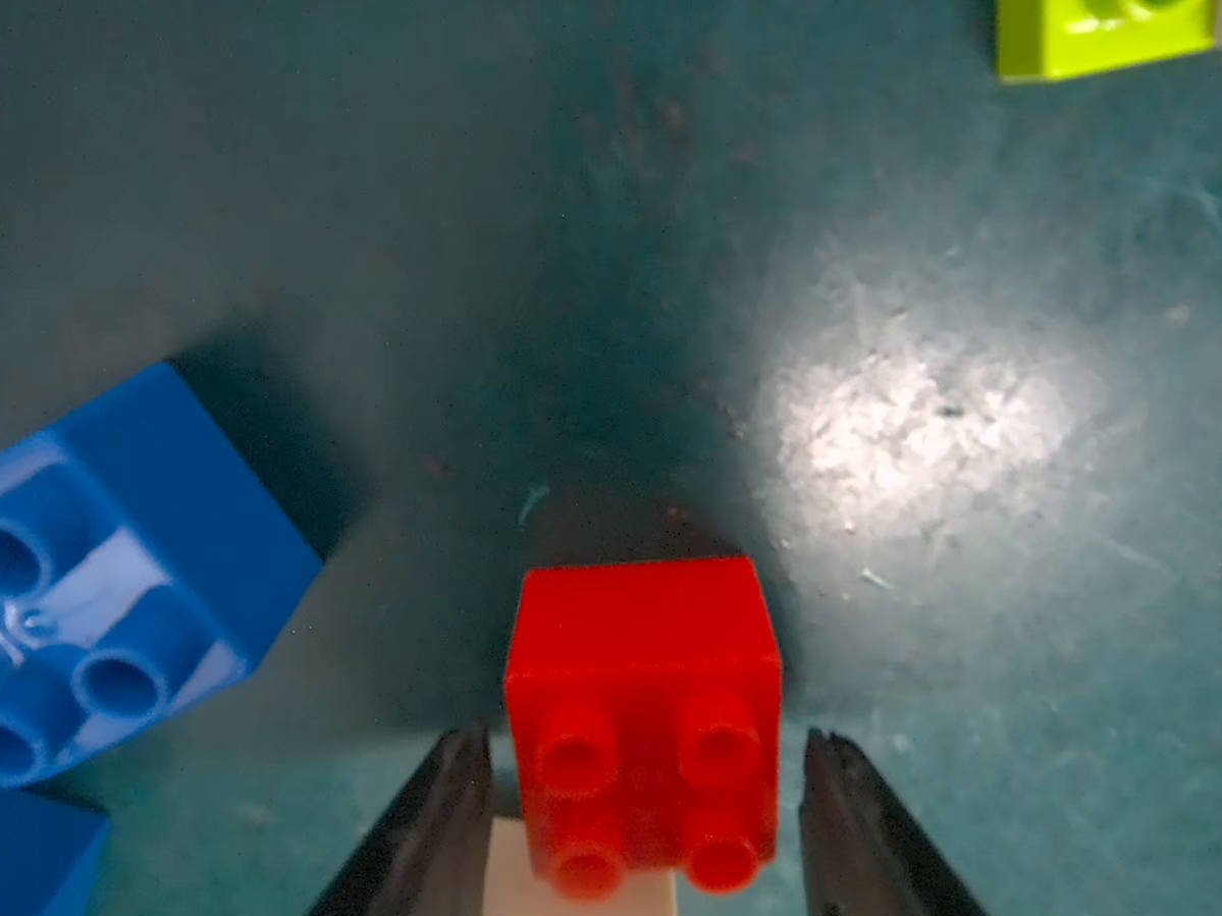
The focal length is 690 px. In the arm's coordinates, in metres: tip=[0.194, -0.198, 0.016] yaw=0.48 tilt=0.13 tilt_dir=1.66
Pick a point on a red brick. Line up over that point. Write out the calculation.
Red brick: pixel (643, 726)
Going straight down, the gripper lands at: (650, 778)
Offset right in the image ≈ -0.001 m
Offset up in the image ≈ 0.021 m
Image right, in the arm's axes = (cos(yaw), sin(yaw)) = (cos(0.48), sin(0.48)) = (0.887, 0.462)
Image up, in the arm's axes = (-sin(yaw), cos(yaw)) = (-0.462, 0.887)
Move = offset right * image right + offset up * image up = -0.001 * (0.887, 0.462) + 0.021 * (-0.462, 0.887) = (-0.011, 0.018) m
New position = tip + move = (0.194, -0.198) + (-0.011, 0.018) = (0.183, -0.180) m
Distance to move = sqrt((-0.011)^2 + 0.018^2) = 0.021 m
Lined up already (within 0.02 m)? 0.021 >= 0.02, so no
